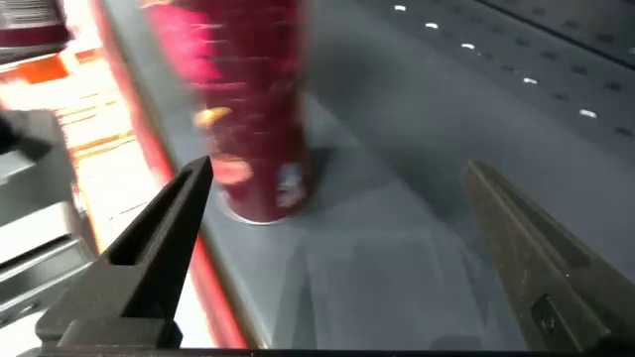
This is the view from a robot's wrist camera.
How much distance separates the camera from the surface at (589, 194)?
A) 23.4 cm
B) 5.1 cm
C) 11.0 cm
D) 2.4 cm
A)
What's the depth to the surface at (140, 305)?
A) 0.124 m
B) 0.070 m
B)
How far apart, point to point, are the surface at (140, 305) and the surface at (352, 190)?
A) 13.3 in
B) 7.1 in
B)
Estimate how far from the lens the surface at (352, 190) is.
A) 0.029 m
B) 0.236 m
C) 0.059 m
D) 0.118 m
B)
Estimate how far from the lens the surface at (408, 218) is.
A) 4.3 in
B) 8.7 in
B)
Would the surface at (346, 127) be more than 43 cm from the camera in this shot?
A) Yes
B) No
B)
